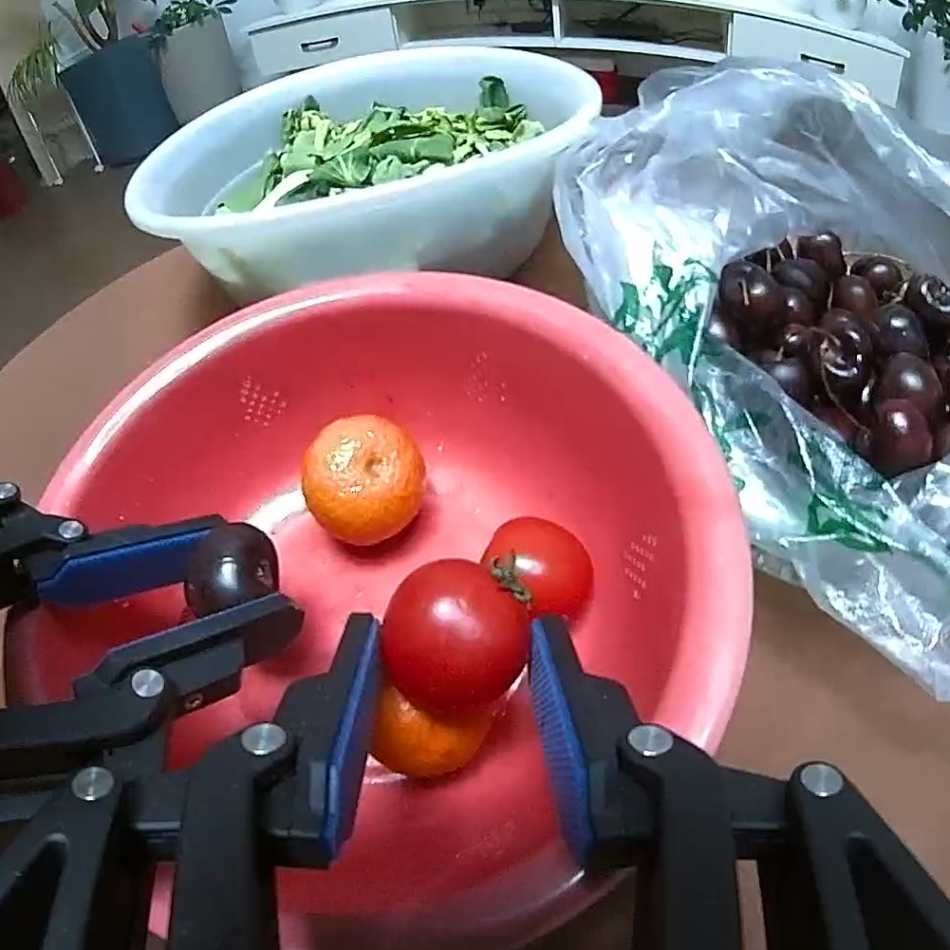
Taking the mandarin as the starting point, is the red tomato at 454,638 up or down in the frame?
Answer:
Down
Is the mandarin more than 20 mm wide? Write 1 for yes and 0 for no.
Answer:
1
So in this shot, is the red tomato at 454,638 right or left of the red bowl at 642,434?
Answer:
Left
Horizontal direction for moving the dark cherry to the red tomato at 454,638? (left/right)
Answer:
Right
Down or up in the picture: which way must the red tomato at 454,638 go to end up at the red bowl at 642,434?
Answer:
Up
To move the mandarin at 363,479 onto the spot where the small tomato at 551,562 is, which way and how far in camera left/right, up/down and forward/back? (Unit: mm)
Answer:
Right: 52 mm, down: 22 mm and back: 19 mm
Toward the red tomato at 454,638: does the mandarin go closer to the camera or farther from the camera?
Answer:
Closer
